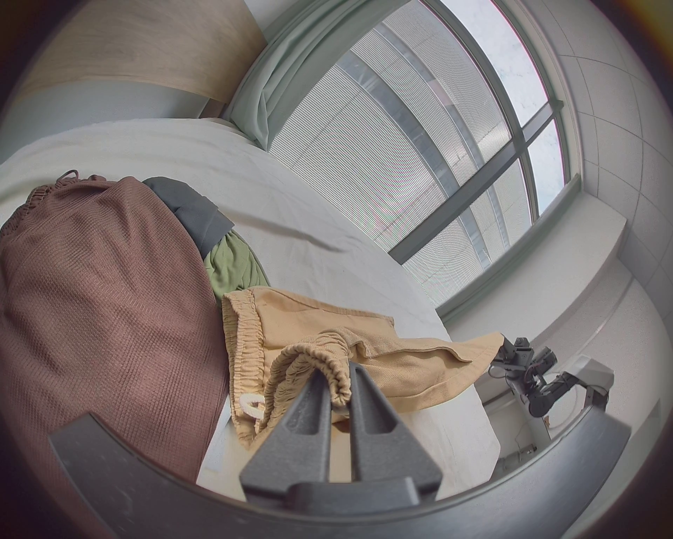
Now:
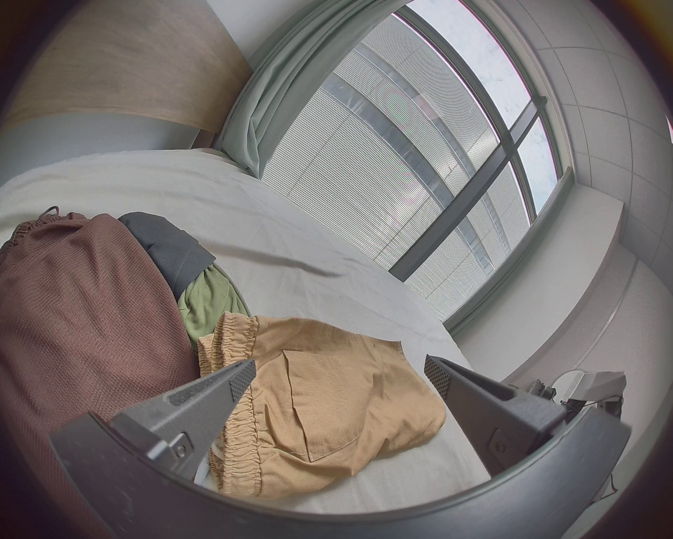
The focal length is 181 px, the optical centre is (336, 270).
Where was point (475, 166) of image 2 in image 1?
[484, 158]
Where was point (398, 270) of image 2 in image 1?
[396, 253]
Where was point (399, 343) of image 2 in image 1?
[392, 319]
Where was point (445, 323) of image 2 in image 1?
[437, 309]
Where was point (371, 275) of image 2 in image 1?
[371, 254]
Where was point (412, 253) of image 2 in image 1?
[412, 238]
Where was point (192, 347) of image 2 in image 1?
[217, 303]
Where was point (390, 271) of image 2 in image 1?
[389, 253]
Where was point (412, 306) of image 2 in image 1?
[407, 289]
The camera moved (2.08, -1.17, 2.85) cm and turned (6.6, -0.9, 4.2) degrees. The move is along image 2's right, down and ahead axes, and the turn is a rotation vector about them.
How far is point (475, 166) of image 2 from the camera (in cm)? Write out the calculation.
Match in image 1: (484, 158)
Lens distortion: too large to triangulate
Depth ~ 114.9 cm
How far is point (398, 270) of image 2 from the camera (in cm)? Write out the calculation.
Match in image 1: (396, 253)
Lens distortion: small
With the camera's turn undone = (396, 253) rotated by (-6.6, 0.9, -4.2) degrees = (398, 269)
Shift in y = 269 - 270 = -1 px, too small to triangulate
Depth ~ 146.7 cm
